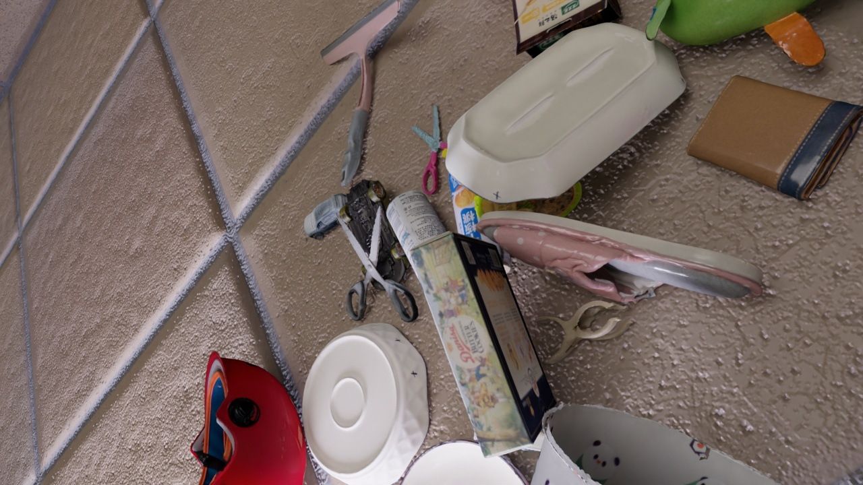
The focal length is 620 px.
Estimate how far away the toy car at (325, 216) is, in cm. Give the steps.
Endpoints: (305, 233), (347, 199)
True size ≈ 8.0 cm
Apparent size = sqrt((347 - 305)^2 + (233 - 199)^2) = 54 px
Depth = focal length * true size / apparent size = 620 * 8.0 / 54 = 91.9 cm
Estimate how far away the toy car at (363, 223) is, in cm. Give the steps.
Endpoints: (364, 179), (395, 281)
True size ≈ 14.3 cm
Apparent size = sqrt((395 - 364)^2 + (281 - 179)^2) = 107 px
Depth = focal length * true size / apparent size = 620 * 14.3 / 107 = 82.9 cm
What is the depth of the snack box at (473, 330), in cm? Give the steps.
Endpoints: (446, 231), (526, 447)
True size ≈ 21.4 cm
Apparent size = sqrt((526 - 446)^2 + (447 - 231)^2) = 230 px
Depth = focal length * true size / apparent size = 620 * 21.4 / 230 = 57.7 cm
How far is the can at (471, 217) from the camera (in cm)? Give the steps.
Endpoints: (454, 178), (507, 273)
True size ≈ 12.8 cm
Apparent size = sqrt((507 - 454)^2 + (273 - 178)^2) = 109 px
Depth = focal length * true size / apparent size = 620 * 12.8 / 109 = 72.8 cm
